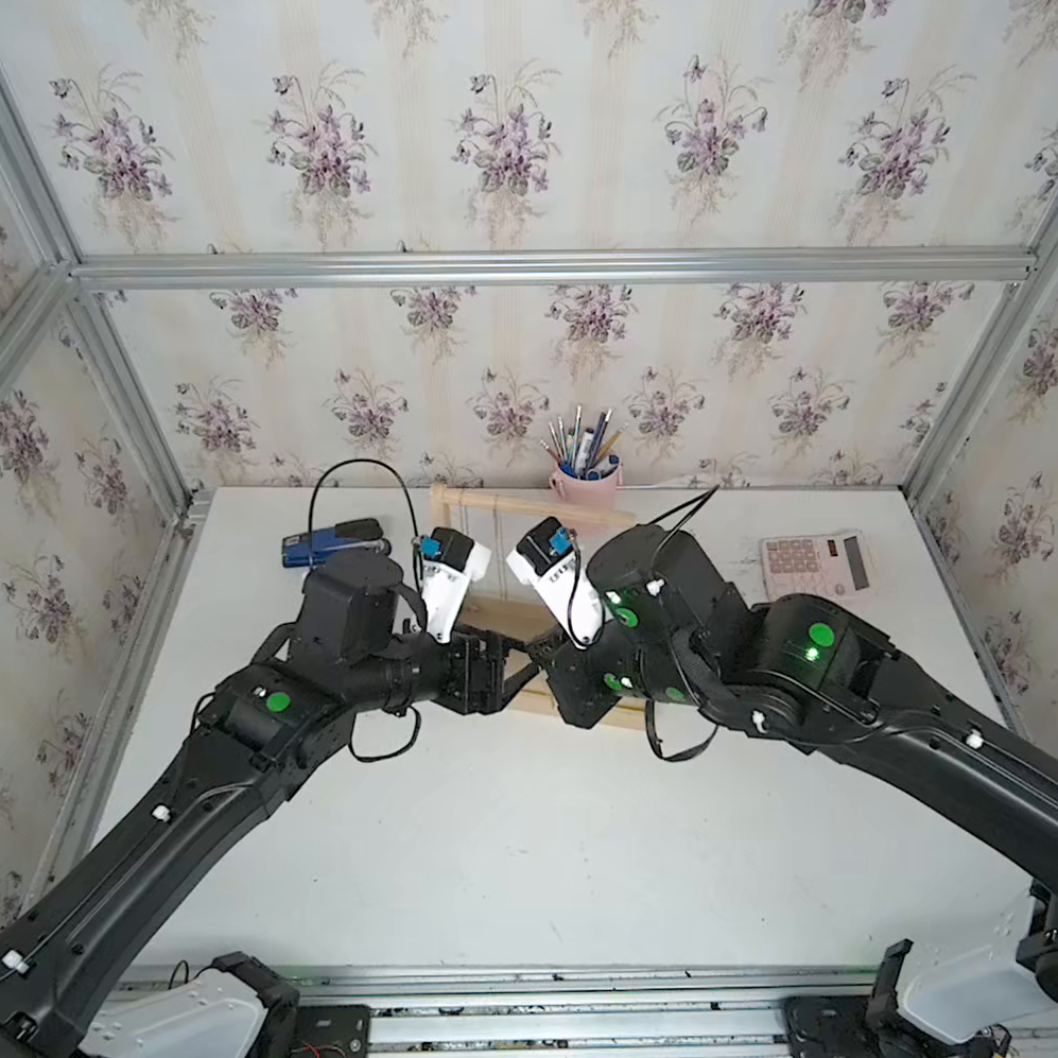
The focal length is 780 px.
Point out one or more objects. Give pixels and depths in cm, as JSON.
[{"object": "pens in pink cup", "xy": [584, 452], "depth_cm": 113.7}]
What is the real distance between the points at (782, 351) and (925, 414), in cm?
26.7
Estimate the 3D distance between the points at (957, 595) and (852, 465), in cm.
25.5
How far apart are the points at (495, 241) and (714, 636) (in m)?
0.694
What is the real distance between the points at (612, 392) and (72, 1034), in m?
0.961
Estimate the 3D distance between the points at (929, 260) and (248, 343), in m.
0.894
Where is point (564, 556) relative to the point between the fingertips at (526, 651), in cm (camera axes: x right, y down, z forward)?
2.7, -7.9, -10.9
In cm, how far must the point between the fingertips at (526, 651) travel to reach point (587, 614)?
14.2
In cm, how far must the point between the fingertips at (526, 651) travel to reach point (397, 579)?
14.9
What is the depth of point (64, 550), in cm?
97.4
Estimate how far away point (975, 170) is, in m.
0.908
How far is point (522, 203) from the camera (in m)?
0.937
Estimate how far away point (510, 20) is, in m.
0.798
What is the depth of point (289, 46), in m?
0.805
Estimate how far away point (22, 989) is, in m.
0.393
